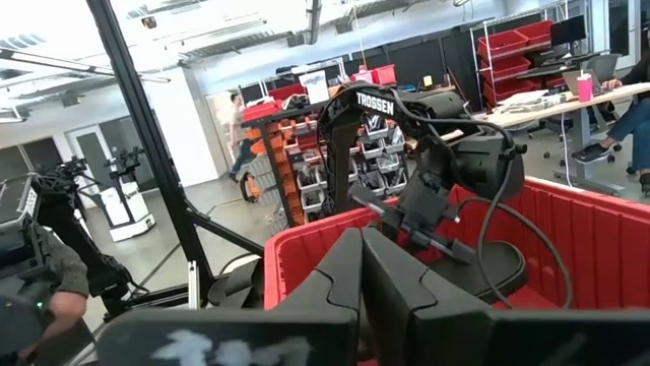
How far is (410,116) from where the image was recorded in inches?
17.15

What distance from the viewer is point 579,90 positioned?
2.282m

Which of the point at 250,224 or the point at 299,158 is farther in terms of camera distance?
the point at 250,224

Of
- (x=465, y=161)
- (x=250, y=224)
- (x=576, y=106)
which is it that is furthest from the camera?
(x=250, y=224)

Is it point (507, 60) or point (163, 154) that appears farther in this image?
point (507, 60)

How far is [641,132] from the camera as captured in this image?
2.267 meters

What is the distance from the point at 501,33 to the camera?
173.92 inches

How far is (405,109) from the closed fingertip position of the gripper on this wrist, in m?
0.369

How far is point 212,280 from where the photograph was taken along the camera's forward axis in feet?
2.686

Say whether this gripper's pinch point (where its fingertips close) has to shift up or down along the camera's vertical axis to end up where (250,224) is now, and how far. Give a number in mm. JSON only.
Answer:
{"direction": "down", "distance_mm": 429}

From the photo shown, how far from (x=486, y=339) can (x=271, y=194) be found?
290.3 centimetres

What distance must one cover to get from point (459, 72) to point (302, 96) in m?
3.174

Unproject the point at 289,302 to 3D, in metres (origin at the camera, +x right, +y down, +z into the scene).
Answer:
(-0.006, 0.021, 0.059)

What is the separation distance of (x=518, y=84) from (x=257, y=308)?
4.802 metres

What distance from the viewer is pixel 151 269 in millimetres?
3161

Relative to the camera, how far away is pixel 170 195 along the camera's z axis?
76.1cm

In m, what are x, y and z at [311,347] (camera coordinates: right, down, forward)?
(-0.002, 0.017, 0.035)

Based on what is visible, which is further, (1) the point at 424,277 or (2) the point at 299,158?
(2) the point at 299,158

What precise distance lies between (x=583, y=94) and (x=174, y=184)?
2700mm

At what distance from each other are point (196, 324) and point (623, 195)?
3.205 meters

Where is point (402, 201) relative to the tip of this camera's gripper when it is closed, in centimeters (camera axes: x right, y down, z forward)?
(9.2, 0.5, 32.7)

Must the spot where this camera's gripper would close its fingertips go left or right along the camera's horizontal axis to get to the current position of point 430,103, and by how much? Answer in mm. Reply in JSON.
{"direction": "right", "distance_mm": 129}

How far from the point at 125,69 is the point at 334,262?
788mm

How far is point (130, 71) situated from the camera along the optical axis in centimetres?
69.7

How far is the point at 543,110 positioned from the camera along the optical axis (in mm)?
2315

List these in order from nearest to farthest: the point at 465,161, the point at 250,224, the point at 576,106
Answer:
the point at 465,161 → the point at 576,106 → the point at 250,224

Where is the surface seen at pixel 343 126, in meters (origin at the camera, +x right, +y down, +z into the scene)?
(0.035, -0.113, 0.641)
